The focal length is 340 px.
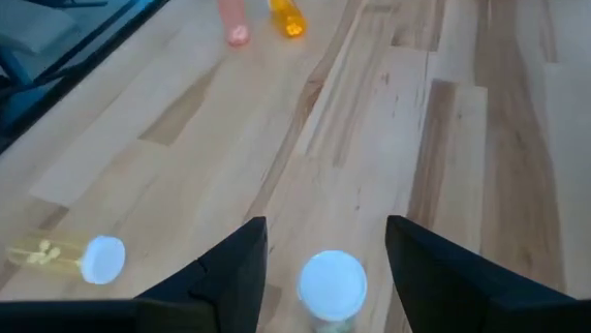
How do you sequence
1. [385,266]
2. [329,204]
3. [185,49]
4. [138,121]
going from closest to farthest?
[385,266] < [329,204] < [138,121] < [185,49]

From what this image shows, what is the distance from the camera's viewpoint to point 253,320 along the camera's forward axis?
3.37 inches

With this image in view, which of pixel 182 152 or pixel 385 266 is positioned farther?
pixel 182 152

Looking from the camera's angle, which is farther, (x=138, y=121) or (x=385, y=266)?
(x=138, y=121)

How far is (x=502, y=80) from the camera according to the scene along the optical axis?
0.280 m

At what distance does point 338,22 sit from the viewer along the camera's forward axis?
35.3 centimetres

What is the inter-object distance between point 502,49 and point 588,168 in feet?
0.450

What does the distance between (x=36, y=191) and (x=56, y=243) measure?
0.185 ft

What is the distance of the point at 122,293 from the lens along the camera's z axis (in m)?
0.194

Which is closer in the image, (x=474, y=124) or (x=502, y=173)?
(x=502, y=173)

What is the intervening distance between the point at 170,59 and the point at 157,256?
210 millimetres

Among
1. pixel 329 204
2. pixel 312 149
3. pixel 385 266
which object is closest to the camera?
pixel 385 266

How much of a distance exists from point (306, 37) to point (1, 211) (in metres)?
0.291

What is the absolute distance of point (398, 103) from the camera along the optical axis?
272 millimetres

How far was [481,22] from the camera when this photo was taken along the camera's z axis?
33.3 cm

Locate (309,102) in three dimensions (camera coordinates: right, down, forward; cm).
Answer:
(1.2, -5.3, 28.0)

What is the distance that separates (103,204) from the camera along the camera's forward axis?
233mm

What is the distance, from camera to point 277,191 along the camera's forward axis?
0.229 metres

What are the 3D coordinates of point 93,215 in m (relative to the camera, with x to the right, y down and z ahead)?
(-0.138, 0.034, 0.229)

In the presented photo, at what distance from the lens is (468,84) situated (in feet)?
0.917

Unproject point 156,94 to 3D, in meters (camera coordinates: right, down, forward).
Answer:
(-0.125, -0.065, 0.303)

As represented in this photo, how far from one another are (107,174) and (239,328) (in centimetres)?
22.0

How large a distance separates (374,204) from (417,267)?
136mm
